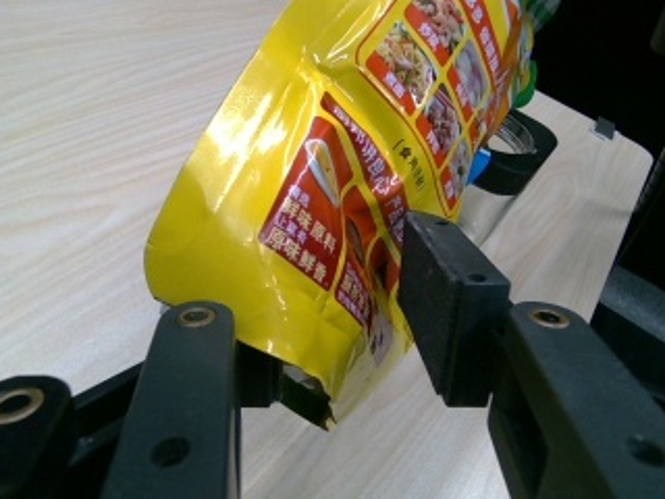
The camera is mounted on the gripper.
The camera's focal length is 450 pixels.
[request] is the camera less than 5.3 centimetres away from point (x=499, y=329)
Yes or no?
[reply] no
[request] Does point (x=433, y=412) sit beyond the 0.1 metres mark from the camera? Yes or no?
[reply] yes
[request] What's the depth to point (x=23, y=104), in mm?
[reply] 279 millimetres
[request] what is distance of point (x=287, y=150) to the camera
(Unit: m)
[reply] 0.095 metres
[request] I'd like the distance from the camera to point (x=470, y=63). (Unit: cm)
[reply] 14.0 centimetres
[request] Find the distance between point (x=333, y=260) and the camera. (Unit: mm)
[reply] 99 millimetres
